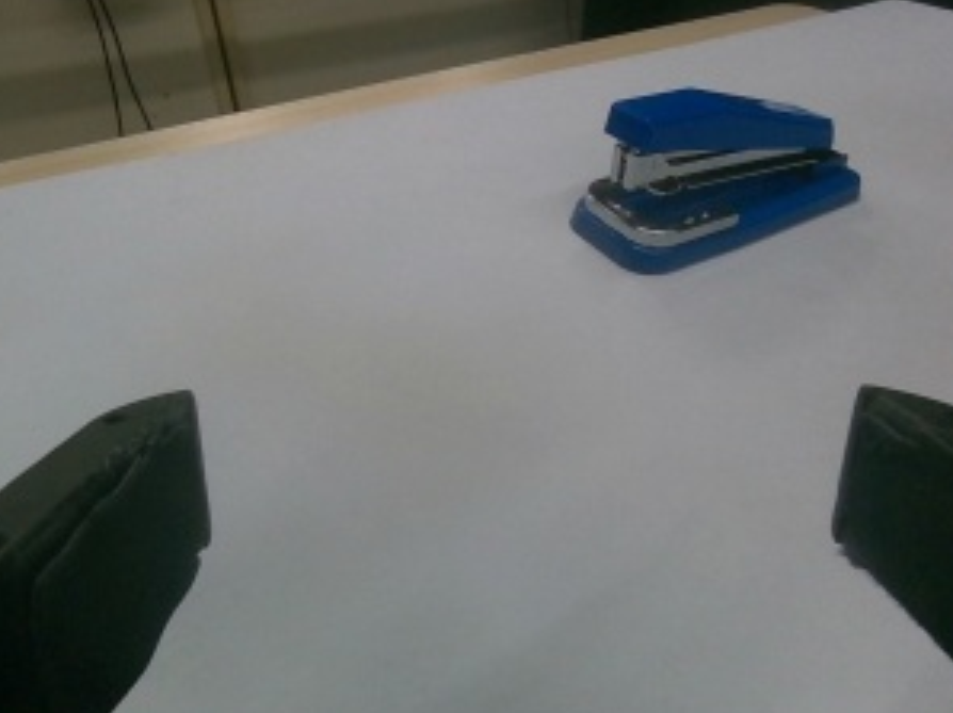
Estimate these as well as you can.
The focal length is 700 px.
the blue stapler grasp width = 6.7 centimetres.
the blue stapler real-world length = 11.8 centimetres.
